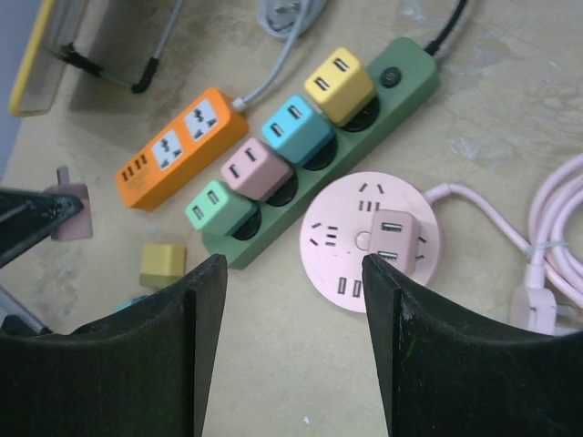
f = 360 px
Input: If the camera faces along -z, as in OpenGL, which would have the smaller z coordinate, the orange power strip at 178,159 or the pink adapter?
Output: The orange power strip.
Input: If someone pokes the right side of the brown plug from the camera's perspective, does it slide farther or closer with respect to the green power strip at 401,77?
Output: Farther.
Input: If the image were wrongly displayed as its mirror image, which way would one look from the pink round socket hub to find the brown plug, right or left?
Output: Right.
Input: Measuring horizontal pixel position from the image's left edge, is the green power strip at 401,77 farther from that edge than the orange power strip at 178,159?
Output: Yes.
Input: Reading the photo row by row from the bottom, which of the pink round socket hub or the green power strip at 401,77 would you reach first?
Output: The pink round socket hub.
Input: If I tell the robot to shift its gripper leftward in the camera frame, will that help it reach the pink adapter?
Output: No.
